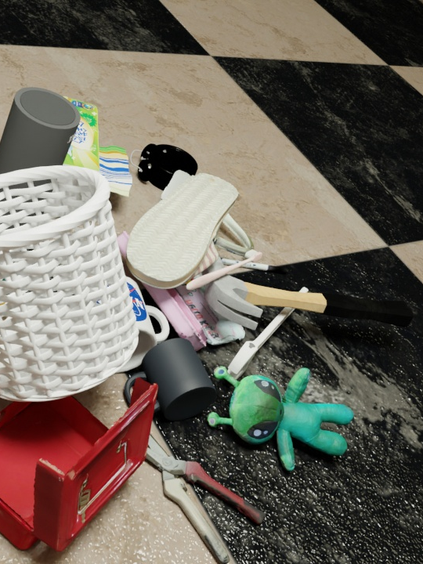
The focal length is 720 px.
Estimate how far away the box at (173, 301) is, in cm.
104.0
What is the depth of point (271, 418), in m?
0.89
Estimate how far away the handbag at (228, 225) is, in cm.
116.1
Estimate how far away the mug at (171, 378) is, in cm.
90.0
